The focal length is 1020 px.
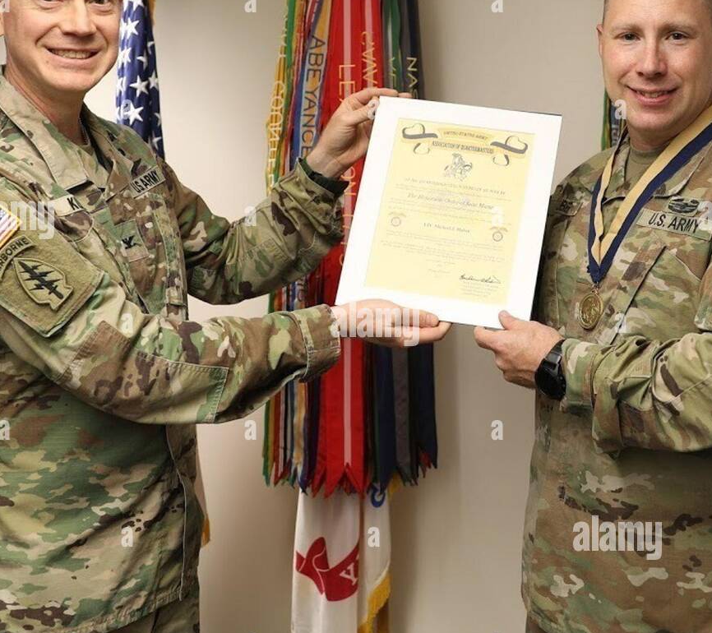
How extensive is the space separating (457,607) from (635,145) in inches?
58.6

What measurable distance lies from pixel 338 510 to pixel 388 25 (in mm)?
1233

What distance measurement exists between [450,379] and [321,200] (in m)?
0.79

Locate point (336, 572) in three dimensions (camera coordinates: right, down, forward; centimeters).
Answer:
(-5, 67, 263)

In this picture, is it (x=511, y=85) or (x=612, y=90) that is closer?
(x=612, y=90)

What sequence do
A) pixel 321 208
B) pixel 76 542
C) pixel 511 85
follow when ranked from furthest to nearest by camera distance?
pixel 511 85 → pixel 321 208 → pixel 76 542

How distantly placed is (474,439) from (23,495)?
54.7 inches

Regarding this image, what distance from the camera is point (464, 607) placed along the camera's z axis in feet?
9.33

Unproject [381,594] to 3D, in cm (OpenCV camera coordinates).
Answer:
(7, 74, 266)

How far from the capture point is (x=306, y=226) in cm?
227

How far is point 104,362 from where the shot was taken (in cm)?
169

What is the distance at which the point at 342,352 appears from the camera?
2546 millimetres

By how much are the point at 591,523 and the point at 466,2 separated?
1.52 metres

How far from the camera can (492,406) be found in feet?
9.18

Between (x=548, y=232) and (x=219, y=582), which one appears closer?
(x=548, y=232)

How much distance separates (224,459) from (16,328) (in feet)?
4.44

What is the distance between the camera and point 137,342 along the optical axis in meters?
1.73

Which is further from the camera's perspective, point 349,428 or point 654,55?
point 349,428

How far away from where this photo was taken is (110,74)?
9.68 ft

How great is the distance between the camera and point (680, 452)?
176 centimetres

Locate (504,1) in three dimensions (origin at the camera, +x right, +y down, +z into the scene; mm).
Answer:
(391, -828, 2711)

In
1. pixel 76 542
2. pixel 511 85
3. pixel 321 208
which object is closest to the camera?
pixel 76 542

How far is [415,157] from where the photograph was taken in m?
2.00
